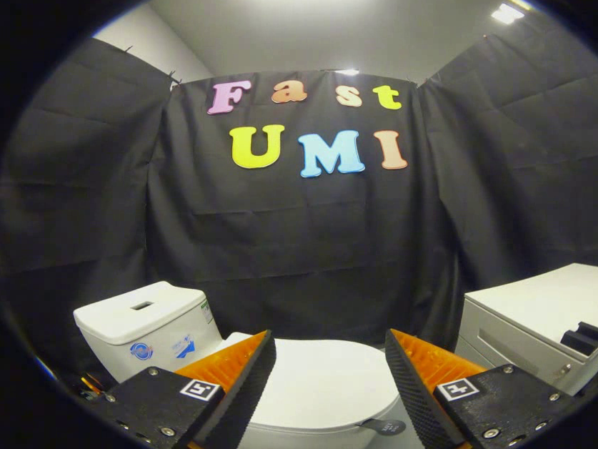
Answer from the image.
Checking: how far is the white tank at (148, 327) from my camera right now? 34.2 cm
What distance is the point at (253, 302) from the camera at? 112.6 cm
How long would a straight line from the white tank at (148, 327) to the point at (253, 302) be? 82.0 cm
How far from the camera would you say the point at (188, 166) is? 122.5 cm
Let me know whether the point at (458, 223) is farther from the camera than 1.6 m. no
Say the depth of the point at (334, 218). 123.5 cm
